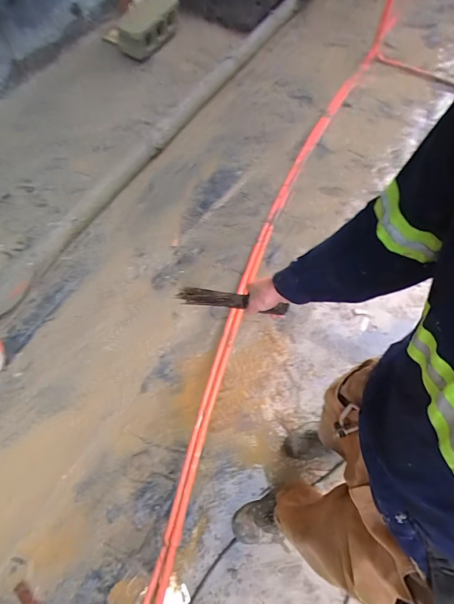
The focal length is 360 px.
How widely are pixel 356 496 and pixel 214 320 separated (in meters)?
0.960

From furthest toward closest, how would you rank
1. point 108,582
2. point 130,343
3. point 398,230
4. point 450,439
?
point 130,343 > point 108,582 > point 398,230 > point 450,439

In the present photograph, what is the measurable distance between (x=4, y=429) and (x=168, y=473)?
58.9cm

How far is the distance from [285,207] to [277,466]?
3.398ft

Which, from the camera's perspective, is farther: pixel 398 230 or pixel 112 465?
pixel 112 465

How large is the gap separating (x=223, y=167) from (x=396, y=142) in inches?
32.40

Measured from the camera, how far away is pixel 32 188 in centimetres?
168.3

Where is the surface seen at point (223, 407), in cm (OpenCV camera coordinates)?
(-1.1, 37.8, 127.8)

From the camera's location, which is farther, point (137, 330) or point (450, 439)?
point (137, 330)

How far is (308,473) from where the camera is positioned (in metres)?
1.187

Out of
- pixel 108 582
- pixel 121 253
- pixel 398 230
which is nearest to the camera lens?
pixel 398 230

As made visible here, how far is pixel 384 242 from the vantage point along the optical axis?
0.364 m

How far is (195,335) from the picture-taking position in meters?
1.413

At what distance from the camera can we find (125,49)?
2.206 meters

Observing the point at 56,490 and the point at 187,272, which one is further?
the point at 187,272

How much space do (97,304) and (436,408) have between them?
1350mm

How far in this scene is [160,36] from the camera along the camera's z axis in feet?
6.686

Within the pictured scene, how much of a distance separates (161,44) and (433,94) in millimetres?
1505

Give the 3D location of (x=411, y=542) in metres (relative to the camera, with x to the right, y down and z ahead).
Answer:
(0.217, 0.284, 0.421)

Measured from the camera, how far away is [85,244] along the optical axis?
1.561 meters

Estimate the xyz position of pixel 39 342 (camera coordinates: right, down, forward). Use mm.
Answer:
(-717, 154, 1367)

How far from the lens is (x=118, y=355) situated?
137.5 centimetres

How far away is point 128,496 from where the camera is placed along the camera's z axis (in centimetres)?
116.8
